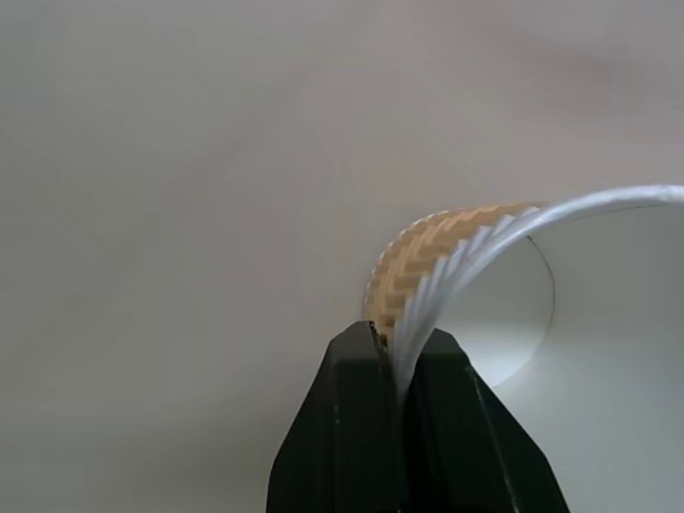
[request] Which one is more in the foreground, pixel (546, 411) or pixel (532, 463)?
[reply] pixel (532, 463)
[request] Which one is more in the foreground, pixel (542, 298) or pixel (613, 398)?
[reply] pixel (613, 398)
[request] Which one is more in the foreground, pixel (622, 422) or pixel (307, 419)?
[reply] pixel (307, 419)
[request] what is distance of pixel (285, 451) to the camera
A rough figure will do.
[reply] around 6 centimetres
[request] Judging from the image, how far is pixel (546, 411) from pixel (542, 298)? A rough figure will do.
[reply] around 3 centimetres
